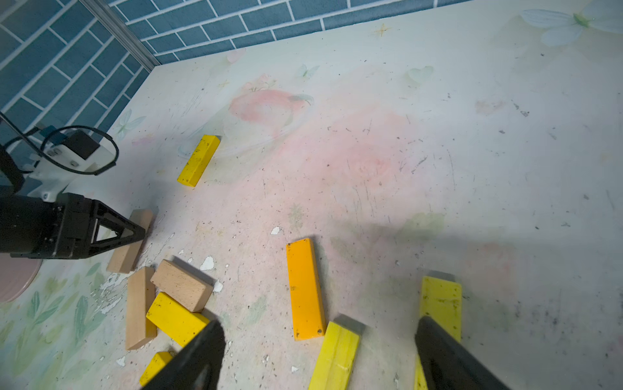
[request] From the camera's point of view, how much farther is the orange block @ (x=304, y=290) than the yellow block @ (x=337, y=355) (m)? Leave out the unit.
[reply] 0.032
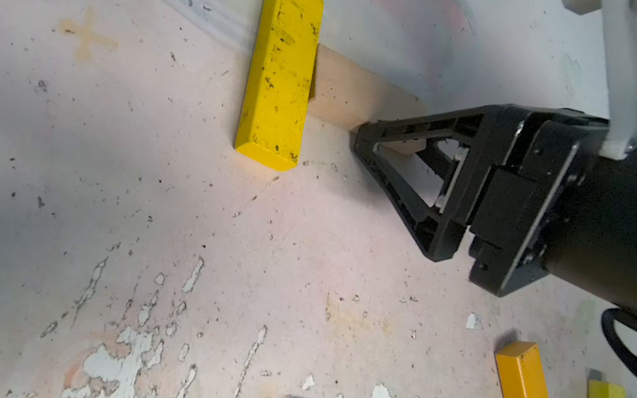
[request] From the camera's point of view, how much farther is the spot at pixel (x=182, y=198) than the spot at pixel (x=65, y=137) (m)? Leave out the unit.
[reply] 0.031
